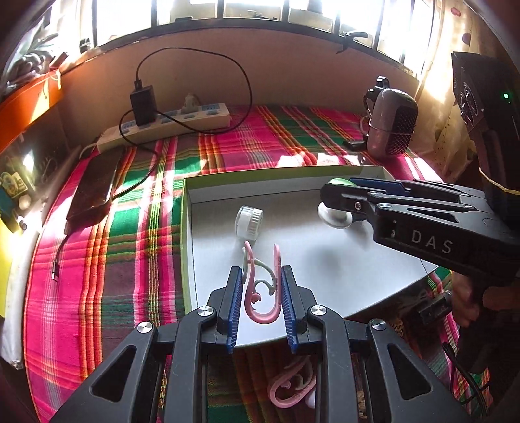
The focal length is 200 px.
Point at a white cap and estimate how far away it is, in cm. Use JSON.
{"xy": [248, 221], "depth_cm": 15.8}
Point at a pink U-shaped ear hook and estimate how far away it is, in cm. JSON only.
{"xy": [252, 295], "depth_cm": 11.0}
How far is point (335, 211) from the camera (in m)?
0.160
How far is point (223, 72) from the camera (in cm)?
33.4
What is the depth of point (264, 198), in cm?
20.9
